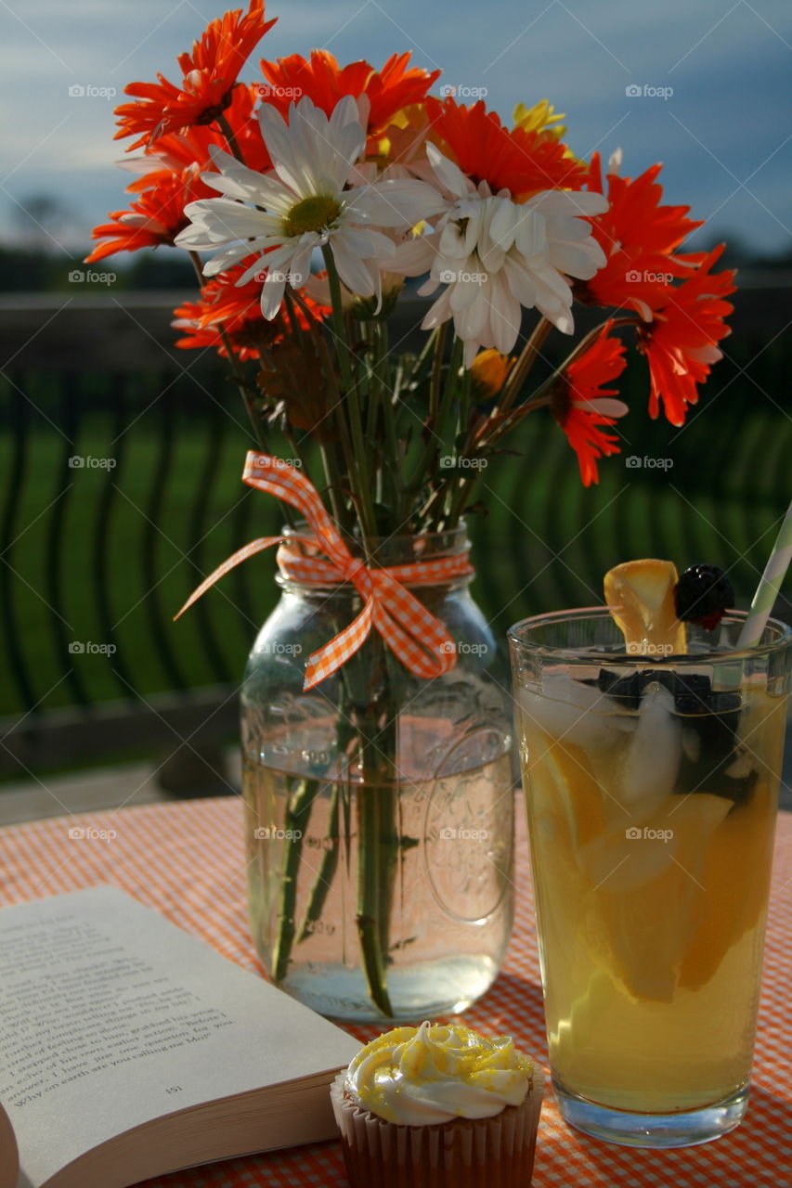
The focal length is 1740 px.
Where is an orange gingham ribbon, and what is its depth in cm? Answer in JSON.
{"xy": [345, 567], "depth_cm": 59.5}
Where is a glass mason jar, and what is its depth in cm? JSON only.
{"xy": [377, 806], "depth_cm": 59.8}
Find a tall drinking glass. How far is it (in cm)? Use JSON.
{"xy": [652, 865], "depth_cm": 51.4}
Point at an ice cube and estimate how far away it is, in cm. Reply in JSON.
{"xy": [652, 752], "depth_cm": 50.7}
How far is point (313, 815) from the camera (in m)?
0.609
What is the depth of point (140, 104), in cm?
55.5
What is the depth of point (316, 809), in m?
0.608
